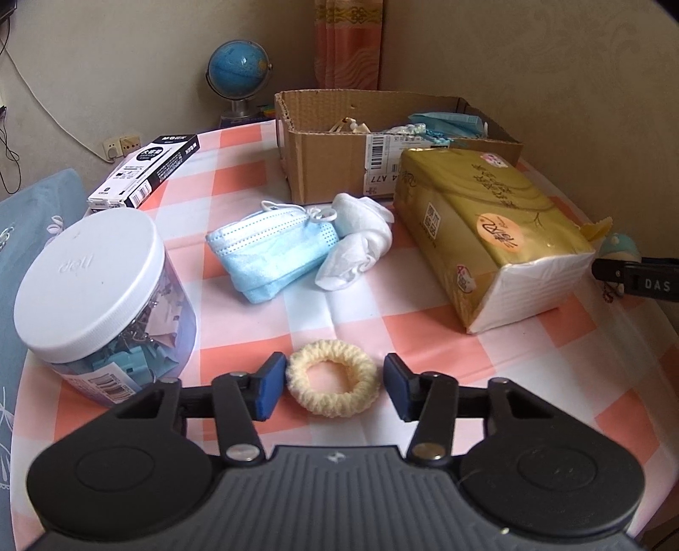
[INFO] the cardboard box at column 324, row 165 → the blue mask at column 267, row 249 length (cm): 9.4
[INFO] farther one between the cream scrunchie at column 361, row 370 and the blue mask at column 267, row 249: blue mask
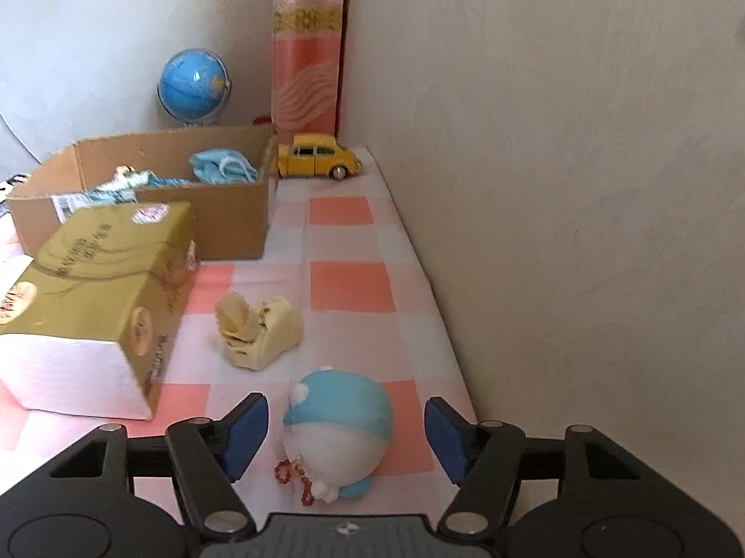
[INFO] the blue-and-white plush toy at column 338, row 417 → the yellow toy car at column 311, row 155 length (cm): 35.1
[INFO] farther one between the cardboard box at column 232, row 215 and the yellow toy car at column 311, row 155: yellow toy car
